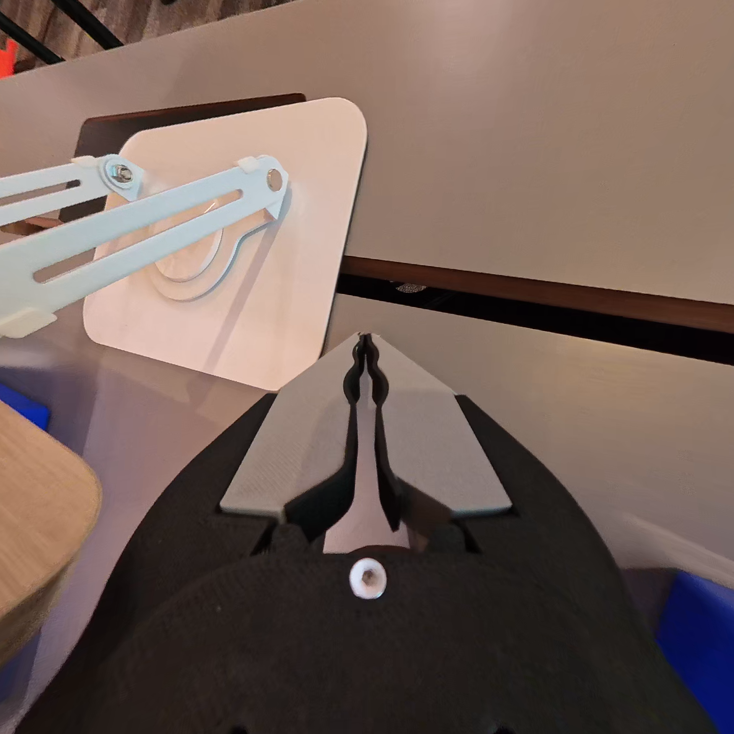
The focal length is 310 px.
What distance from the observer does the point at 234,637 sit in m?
0.043

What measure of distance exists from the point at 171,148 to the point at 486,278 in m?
0.242

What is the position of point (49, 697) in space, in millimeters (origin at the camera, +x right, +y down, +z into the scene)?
(-42, 44, 41)

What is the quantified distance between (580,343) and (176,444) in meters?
0.231

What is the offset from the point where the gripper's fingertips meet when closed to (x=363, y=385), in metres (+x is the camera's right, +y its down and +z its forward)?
(-0.001, 0.024, 0.002)

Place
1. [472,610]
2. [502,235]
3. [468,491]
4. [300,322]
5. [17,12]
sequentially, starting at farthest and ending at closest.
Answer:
[17,12] → [300,322] → [502,235] → [468,491] → [472,610]

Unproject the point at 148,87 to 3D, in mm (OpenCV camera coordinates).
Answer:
(-177, -227, 250)

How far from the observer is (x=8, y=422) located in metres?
0.068

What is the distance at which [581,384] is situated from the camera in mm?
120

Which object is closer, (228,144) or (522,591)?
(522,591)

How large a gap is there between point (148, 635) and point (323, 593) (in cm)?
2.5

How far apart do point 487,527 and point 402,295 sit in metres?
0.114

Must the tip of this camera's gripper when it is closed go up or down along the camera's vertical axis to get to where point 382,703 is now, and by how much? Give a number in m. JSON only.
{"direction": "down", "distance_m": 0.056}

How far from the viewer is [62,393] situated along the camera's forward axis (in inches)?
10.11

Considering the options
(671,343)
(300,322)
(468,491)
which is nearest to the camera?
(468,491)

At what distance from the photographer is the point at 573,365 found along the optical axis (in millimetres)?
122

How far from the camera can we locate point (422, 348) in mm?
146

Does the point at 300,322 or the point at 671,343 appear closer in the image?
the point at 671,343

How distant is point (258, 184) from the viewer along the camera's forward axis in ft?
0.498

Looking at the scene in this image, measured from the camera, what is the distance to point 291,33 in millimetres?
194

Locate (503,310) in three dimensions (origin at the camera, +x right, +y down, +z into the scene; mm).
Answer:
(60, -25, 135)

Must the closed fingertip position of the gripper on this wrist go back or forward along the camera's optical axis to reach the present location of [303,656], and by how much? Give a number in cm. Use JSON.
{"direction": "back", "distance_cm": 11.1}

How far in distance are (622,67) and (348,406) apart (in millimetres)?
175

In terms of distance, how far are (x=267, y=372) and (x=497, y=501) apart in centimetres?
14.0

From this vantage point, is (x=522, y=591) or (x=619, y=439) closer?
(x=522, y=591)

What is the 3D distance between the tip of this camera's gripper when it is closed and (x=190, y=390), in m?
0.128

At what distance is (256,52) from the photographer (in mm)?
205
